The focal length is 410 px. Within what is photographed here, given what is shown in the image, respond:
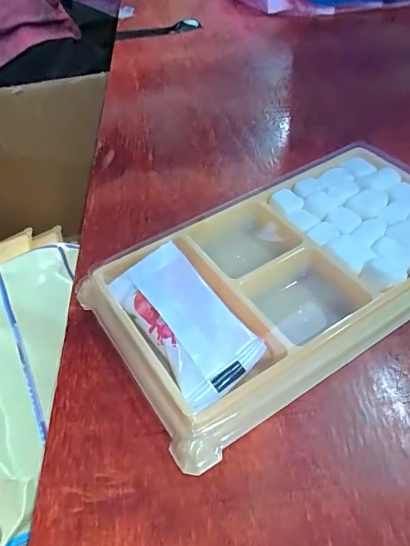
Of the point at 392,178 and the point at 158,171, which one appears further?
the point at 158,171

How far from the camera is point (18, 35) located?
2.237 feet

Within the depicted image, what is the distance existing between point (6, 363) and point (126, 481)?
14.6cm

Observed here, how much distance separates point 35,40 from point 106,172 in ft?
2.010

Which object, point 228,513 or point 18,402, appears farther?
point 18,402

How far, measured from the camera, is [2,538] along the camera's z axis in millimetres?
176

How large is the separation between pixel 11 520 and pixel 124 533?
117 millimetres

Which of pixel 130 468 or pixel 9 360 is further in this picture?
pixel 9 360

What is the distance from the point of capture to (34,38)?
696 mm

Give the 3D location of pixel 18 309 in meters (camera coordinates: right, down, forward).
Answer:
(-0.107, 0.023, 0.247)

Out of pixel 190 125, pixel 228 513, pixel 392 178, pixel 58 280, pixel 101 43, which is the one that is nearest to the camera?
pixel 228 513

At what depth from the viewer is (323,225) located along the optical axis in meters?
0.150

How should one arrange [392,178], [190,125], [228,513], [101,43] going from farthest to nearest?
[101,43]
[190,125]
[392,178]
[228,513]

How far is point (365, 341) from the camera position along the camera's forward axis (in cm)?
12.3

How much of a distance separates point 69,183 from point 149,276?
0.576m

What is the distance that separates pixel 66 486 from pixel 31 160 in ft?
2.060

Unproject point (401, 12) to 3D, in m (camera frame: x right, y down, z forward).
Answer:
(0.156, -0.204, 0.337)

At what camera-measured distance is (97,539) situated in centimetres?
9.7

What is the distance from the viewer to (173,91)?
0.271 m

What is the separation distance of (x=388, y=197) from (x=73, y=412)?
0.134m

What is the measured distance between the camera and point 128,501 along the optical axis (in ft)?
0.335

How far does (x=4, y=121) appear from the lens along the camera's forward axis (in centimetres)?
62.8

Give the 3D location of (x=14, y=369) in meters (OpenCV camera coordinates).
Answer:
(-0.100, 0.052, 0.223)
